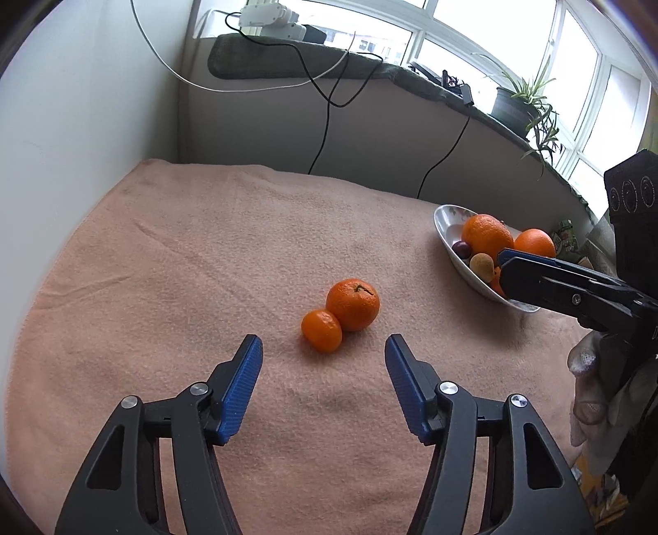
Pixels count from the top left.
- Seen from the wrist camera, is moving the smaller mandarin near (322, 330) toward the peach towel near (185, 263) a move to the right or to the left?
- Left.
- Is the smaller mandarin near (322, 330) wider than 5.6cm in width? Answer yes or no.
- No.
- in this photo, which way does the larger mandarin near (353, 304) have to slide to end up at the peach towel near (185, 263): right or left?
- Left.
